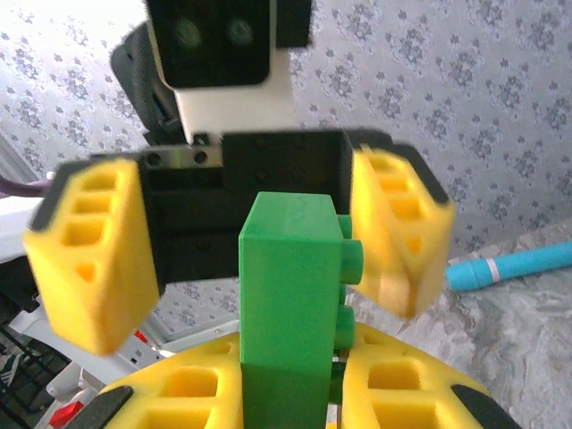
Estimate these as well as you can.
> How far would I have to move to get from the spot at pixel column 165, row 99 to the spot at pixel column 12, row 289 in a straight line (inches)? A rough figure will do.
12 in
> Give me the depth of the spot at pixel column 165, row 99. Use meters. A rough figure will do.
0.21 m
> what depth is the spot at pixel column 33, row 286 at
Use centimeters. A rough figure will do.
37 cm
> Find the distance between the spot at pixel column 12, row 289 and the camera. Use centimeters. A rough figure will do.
36 cm
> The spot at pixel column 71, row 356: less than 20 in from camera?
Yes
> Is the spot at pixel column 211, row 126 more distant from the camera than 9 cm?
Yes
